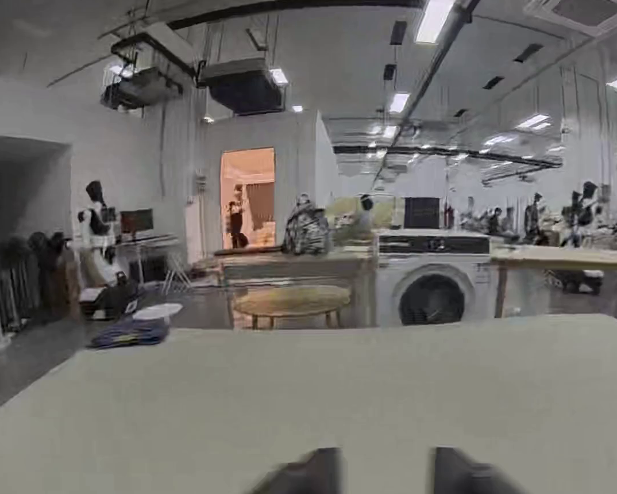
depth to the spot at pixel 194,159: 6.332 m
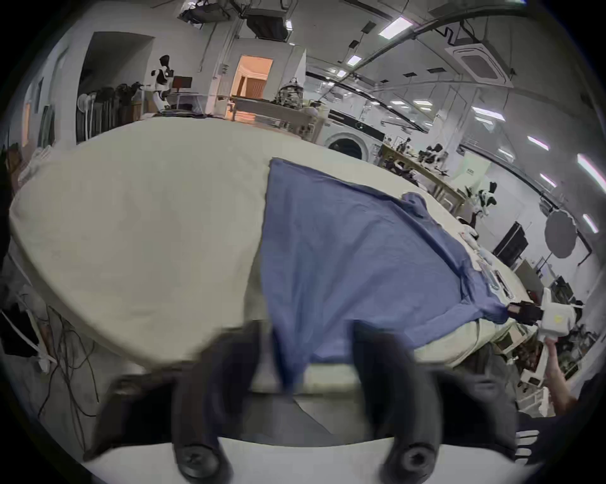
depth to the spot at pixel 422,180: 3.915 m
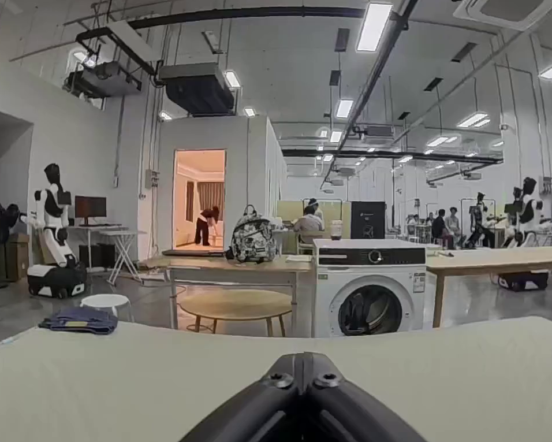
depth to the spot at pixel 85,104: 5.384 m
